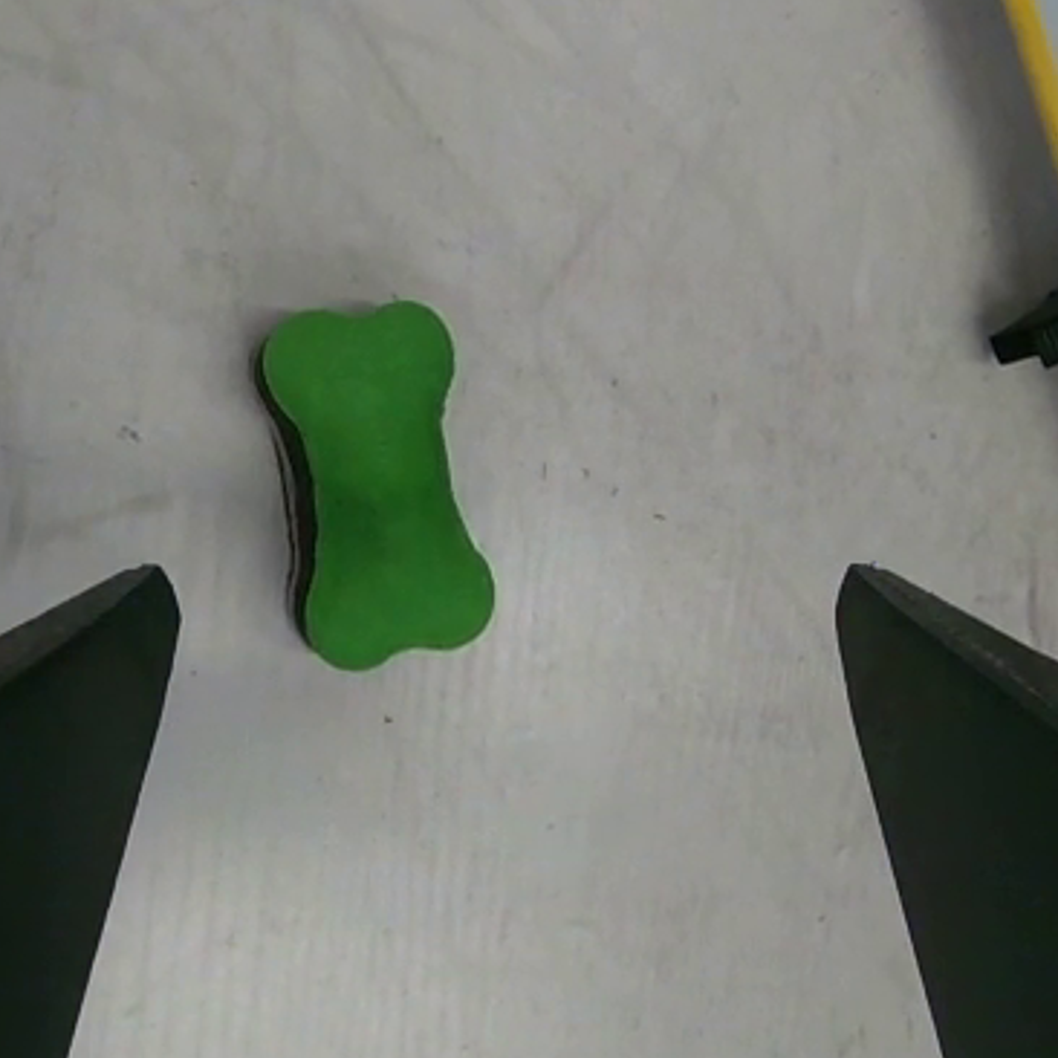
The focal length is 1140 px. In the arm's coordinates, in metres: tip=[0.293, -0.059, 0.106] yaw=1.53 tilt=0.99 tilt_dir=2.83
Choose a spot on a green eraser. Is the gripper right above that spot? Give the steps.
Green eraser: pixel (388, 576)
Spot straight below the gripper: (355, 570)
Gap right in the picture ≈ 0.007 m
Gap up in the picture ≈ -0.002 m
Picture right, in the arm's axes = (cos(yaw), sin(yaw)) = (cos(1.53), sin(1.53)) = (0.041, 0.999)
Picture up, in the arm's axes = (-sin(yaw), cos(yaw)) = (-0.999, 0.041)
Move = gap right · picture right + gap up · picture up = 0.007 · (0.041, 0.999) + (-0.002) · (-0.999, 0.041) = (0.002, 0.007) m
Goal = tip + move = (0.293, -0.059) + (0.002, 0.007) = (0.295, -0.052) m
Length of the move = √(0.002² + 0.007²) = 0.007 m
Lined up (within 0.02 m)? 0.007 < 0.02, so yes
